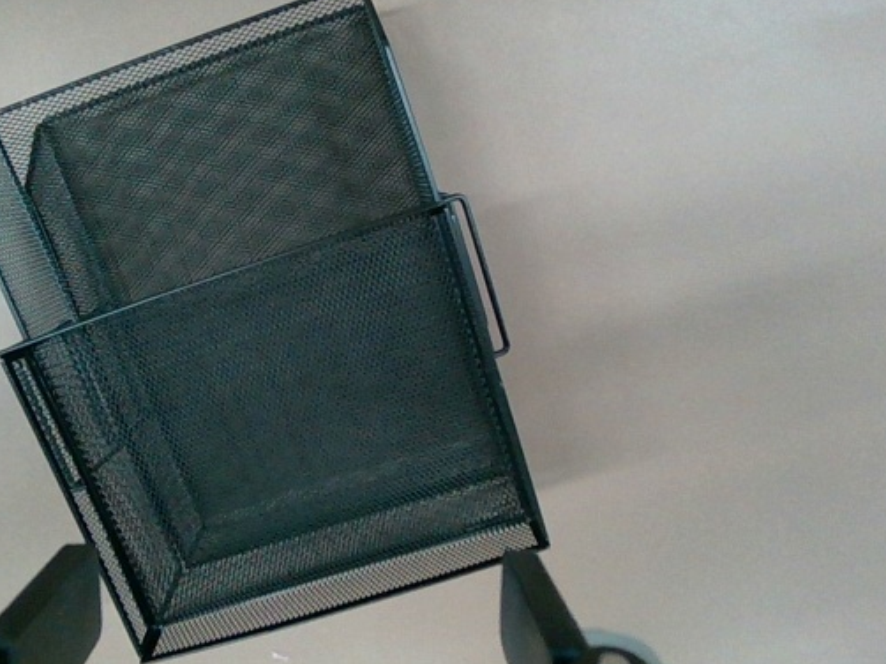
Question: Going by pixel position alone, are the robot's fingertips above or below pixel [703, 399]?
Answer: Below.

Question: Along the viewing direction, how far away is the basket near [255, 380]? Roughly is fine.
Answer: 51 cm.

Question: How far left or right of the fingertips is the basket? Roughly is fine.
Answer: 6 cm to the left.

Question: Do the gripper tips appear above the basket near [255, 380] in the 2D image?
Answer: No.

